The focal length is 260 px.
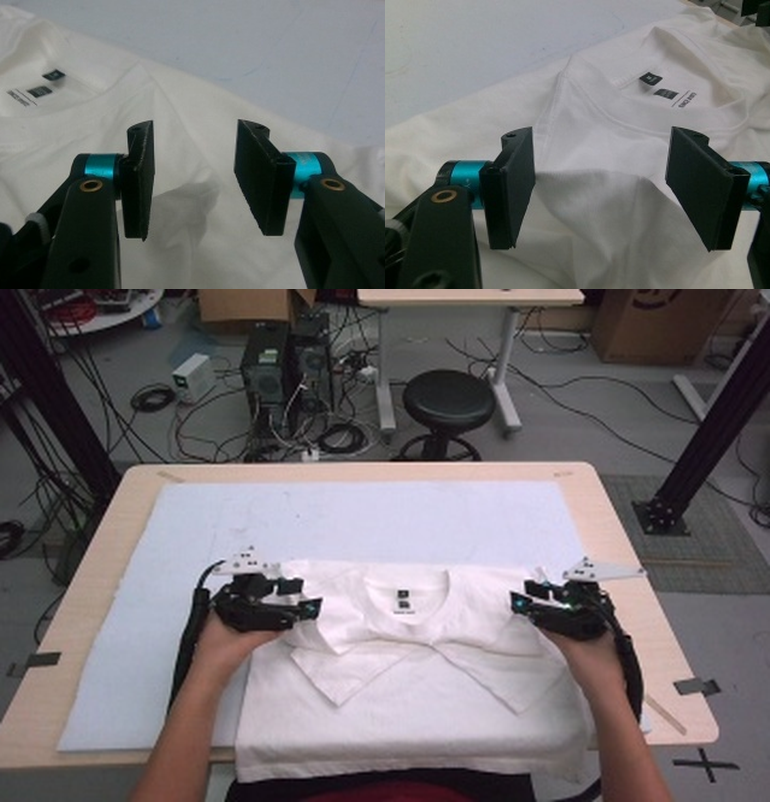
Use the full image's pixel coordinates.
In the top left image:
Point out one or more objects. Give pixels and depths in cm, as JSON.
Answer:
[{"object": "shirt", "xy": [34, 149], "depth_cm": 17.7}]

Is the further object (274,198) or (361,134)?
(361,134)

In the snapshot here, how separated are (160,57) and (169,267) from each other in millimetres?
202

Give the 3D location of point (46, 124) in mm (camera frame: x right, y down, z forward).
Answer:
(-113, -15, 192)

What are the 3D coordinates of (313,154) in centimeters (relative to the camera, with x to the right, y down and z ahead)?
(3.9, 0.3, 8.8)

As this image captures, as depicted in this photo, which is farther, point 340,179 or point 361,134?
point 361,134

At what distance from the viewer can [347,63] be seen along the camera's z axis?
246 millimetres

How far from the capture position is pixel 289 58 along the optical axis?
0.831 feet

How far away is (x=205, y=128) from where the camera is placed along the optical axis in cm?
19.5

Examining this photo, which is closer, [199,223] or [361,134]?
[199,223]

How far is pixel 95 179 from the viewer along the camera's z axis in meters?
0.073

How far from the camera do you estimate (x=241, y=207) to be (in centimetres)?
15.4

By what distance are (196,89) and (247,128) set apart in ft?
0.418

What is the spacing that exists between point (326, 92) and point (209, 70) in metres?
0.099

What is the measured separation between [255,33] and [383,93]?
0.131m

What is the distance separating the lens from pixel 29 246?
0.058m

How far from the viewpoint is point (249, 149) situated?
0.328 ft

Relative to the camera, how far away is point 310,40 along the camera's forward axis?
0.894 feet
